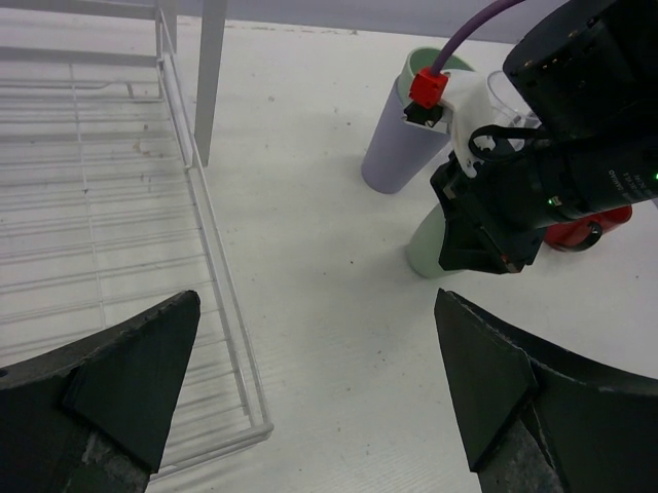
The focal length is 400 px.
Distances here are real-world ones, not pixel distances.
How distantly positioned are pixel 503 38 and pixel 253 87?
631 millimetres

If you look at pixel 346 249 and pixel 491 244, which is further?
pixel 346 249

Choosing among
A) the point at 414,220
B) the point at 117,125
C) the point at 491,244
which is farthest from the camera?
the point at 414,220

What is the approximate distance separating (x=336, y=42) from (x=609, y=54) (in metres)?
0.52

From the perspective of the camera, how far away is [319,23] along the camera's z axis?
68.2cm

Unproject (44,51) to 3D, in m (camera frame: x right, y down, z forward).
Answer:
(-0.280, -0.191, 0.382)

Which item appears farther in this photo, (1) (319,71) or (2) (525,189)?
(1) (319,71)

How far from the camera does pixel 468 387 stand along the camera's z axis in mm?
115

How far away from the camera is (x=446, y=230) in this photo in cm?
34.1

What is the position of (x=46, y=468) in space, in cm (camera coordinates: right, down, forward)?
(-5.3, 4.1, 7.3)

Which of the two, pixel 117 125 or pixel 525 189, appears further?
pixel 117 125

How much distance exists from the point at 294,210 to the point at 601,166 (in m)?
0.30

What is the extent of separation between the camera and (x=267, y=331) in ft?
1.23

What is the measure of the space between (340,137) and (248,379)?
0.33 m

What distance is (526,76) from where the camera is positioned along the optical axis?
19.9 centimetres

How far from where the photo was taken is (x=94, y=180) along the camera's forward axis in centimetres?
39.0

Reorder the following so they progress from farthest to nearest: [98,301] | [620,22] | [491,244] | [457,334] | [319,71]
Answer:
[319,71] > [98,301] > [491,244] > [620,22] > [457,334]

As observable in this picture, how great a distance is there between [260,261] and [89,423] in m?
0.32

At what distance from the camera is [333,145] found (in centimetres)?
51.6

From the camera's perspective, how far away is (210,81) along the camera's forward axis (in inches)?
11.12

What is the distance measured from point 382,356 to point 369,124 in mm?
322

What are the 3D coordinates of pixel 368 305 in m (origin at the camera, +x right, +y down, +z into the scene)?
(0.035, 0.058, 0.421)

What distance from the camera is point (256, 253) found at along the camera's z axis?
408 millimetres
